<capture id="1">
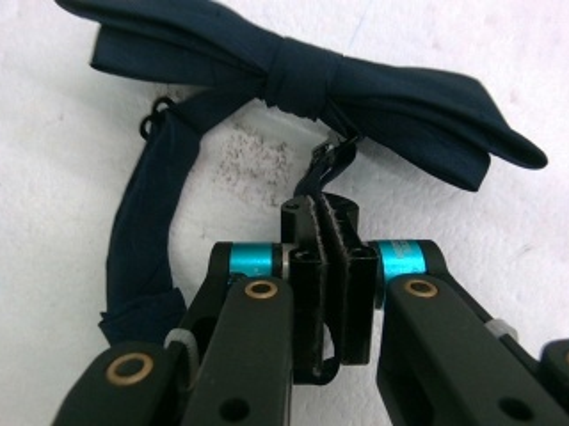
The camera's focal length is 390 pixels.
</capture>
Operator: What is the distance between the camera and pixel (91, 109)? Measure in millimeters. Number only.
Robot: 123
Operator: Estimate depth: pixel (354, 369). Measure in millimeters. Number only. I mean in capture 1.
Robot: 110
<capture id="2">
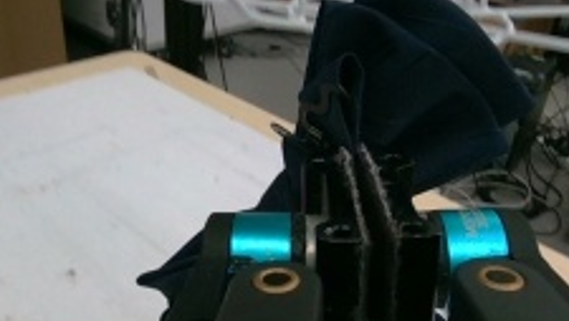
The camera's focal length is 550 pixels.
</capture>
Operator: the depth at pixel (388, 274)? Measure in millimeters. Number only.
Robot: 81
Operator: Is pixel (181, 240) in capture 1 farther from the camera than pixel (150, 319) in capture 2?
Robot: no
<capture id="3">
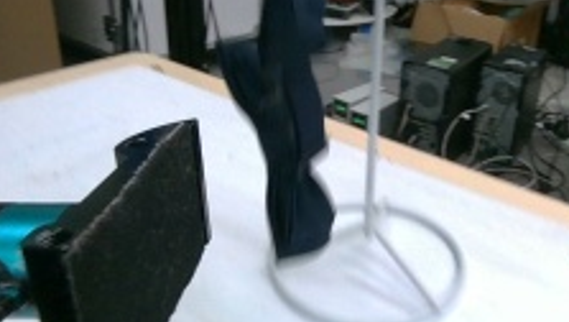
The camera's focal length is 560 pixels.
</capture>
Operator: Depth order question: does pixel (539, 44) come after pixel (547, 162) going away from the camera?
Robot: yes
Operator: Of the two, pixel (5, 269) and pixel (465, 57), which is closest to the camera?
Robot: pixel (5, 269)
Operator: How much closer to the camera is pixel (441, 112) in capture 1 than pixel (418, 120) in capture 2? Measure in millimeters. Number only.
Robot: 33
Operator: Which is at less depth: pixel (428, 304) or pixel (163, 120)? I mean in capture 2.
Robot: pixel (428, 304)
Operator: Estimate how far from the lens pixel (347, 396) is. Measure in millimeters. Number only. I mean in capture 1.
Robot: 111
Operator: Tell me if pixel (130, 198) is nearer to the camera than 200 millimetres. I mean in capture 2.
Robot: no
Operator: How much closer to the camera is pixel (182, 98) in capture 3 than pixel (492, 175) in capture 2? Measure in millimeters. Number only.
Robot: 1135
